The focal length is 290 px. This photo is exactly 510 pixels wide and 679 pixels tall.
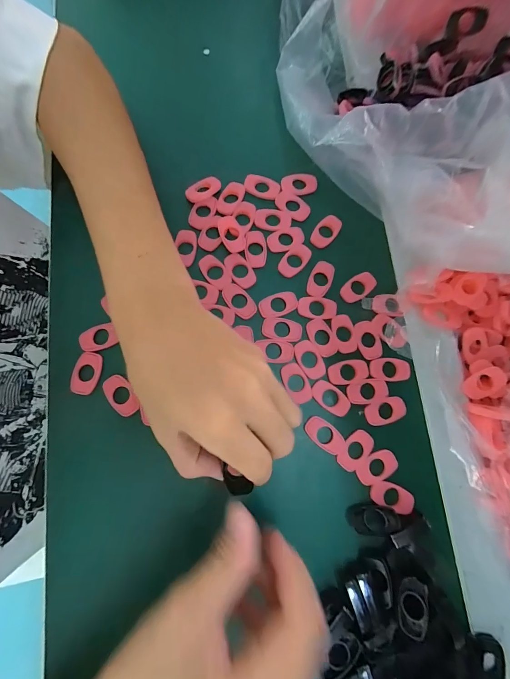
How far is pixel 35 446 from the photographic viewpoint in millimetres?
271

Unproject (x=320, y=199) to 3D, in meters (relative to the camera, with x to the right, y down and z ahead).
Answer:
(0.059, -0.127, 0.262)

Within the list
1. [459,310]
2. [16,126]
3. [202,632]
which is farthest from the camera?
[459,310]

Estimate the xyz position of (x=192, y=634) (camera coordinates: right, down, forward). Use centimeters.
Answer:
(-2.7, 12.7, 12.4)

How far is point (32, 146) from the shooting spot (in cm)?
21.0

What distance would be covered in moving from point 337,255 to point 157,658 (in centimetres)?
27.0

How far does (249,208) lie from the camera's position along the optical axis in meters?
0.253

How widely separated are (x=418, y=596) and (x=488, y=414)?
13.5 centimetres

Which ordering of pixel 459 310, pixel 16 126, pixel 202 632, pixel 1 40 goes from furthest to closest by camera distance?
pixel 459 310 → pixel 16 126 → pixel 1 40 → pixel 202 632

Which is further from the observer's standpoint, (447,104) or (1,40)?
(447,104)

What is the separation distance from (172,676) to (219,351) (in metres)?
0.135

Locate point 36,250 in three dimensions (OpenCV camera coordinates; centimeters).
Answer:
(-18.2, -7.4, 24.0)

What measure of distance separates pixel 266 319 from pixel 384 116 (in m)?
0.175

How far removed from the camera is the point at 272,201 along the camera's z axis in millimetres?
258

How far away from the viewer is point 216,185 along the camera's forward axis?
253 mm

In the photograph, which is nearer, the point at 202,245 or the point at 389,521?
the point at 389,521

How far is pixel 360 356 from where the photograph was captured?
23.6 centimetres

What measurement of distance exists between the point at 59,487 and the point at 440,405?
0.303 m

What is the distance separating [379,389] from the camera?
0.760 feet

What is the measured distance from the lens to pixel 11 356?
0.851 feet

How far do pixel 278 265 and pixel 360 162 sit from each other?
0.318 ft

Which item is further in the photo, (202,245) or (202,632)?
(202,245)

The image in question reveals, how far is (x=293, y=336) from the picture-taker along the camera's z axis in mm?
237
